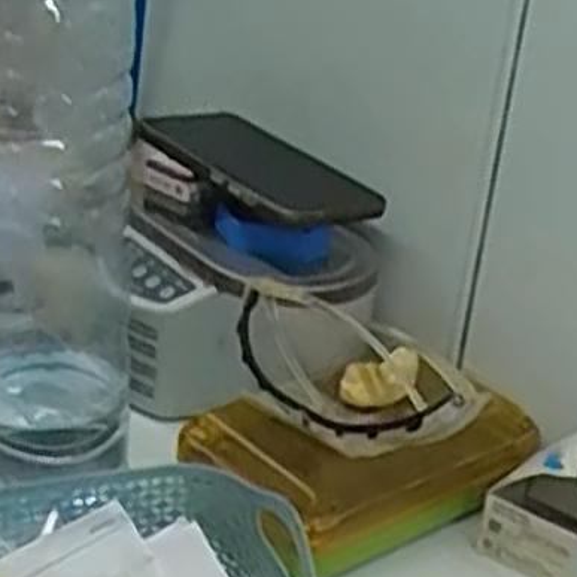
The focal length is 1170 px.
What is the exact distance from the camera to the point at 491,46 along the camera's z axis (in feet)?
1.990

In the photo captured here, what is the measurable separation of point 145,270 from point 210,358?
0.063m

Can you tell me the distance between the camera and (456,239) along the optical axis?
642 millimetres

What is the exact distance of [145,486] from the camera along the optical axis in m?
0.490

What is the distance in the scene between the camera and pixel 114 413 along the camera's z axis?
1.827 ft

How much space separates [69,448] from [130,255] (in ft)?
0.572

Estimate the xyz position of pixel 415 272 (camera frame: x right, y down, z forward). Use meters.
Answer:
(0.070, -0.009, 0.657)

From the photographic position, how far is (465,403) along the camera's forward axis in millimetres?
531

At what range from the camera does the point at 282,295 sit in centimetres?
60.5

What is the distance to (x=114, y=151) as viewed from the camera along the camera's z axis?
0.517 meters

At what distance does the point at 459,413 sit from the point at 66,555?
0.188 meters

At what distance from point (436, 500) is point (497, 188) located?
0.544 feet

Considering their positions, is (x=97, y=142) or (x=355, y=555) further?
(x=355, y=555)

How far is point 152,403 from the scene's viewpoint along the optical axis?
66.8 centimetres

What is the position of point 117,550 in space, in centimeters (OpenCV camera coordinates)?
(-7.0, 10.7, 46.8)

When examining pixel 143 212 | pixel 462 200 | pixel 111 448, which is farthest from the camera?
pixel 143 212

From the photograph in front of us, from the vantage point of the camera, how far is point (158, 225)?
2.305 feet

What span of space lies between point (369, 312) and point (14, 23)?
0.276 meters

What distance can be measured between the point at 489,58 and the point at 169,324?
0.716 feet

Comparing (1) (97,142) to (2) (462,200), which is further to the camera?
(2) (462,200)

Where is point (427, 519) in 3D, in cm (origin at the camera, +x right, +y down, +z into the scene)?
(7.0, 11.7, 59.4)

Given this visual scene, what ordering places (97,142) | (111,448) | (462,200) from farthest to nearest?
1. (462,200)
2. (111,448)
3. (97,142)
